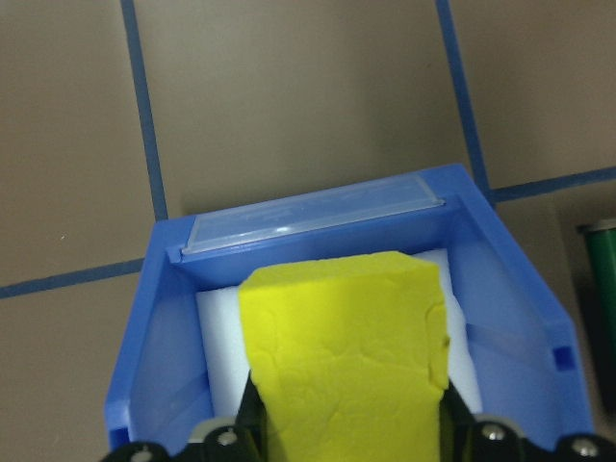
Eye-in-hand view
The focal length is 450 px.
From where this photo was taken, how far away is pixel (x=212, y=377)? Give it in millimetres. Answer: Maybe 289 mm.
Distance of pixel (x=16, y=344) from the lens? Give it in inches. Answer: Maybe 13.1 in.
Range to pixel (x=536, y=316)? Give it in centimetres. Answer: Maybe 18.9 cm.
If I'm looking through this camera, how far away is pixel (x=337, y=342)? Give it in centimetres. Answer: Roughly 12.9 cm.
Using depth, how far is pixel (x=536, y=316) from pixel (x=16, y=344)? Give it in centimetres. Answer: ~35.0 cm
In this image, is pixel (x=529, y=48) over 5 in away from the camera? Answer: yep
